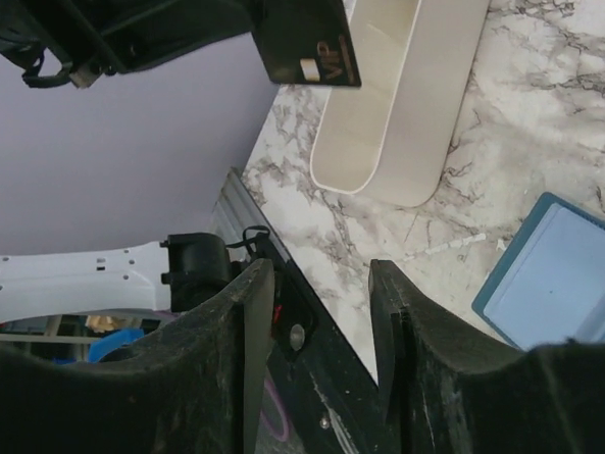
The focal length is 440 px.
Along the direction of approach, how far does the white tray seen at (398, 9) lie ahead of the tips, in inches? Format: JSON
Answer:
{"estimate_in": 14.4}
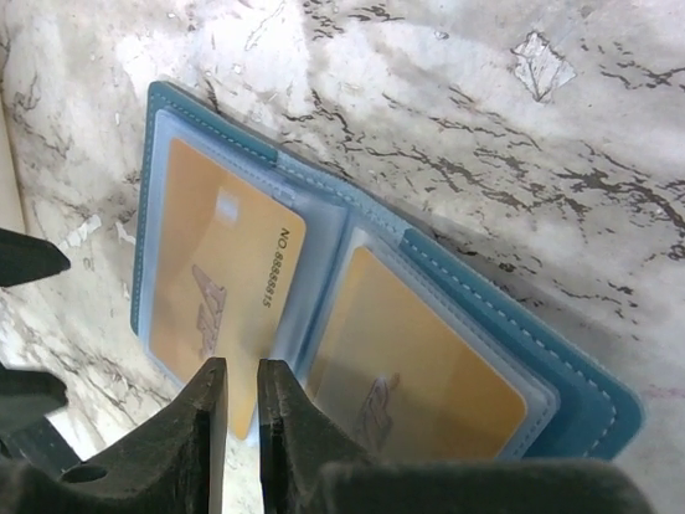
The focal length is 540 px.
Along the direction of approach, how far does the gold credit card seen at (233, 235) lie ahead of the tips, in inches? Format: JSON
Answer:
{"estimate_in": 1.1}
